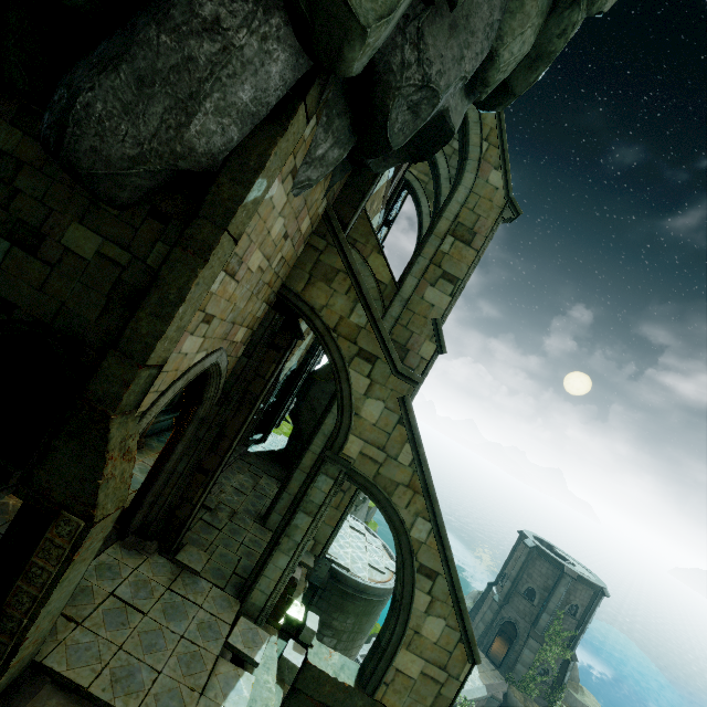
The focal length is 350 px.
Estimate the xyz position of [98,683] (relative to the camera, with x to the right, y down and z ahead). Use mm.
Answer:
(-4353, 5637, 6043)

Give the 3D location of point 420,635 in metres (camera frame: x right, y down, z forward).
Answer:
(1.76, 7.44, 9.32)

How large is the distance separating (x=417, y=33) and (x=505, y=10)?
2.66m

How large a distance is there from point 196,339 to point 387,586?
1329cm

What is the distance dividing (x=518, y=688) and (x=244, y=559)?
96.2ft

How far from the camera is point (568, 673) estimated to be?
2752cm

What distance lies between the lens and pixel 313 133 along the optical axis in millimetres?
6375

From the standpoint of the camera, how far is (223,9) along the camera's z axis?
4.57 meters

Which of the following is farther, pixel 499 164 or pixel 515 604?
pixel 515 604

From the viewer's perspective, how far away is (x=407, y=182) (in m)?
22.8

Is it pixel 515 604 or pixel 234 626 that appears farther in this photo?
pixel 515 604

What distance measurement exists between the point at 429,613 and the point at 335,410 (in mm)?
6876

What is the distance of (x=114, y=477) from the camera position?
218 inches

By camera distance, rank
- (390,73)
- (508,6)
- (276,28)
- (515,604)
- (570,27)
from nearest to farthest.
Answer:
1. (276,28)
2. (390,73)
3. (508,6)
4. (570,27)
5. (515,604)

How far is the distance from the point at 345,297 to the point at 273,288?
191 centimetres

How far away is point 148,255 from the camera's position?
18.3 ft

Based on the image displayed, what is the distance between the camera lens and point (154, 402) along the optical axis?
243 inches

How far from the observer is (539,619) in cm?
2780

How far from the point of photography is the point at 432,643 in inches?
367

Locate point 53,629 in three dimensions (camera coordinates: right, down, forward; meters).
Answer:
(-5.46, 5.02, 6.43)

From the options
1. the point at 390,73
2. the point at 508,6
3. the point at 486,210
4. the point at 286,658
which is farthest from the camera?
the point at 486,210

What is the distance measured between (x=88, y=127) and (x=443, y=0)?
6.04 meters

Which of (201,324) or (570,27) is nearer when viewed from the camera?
(201,324)
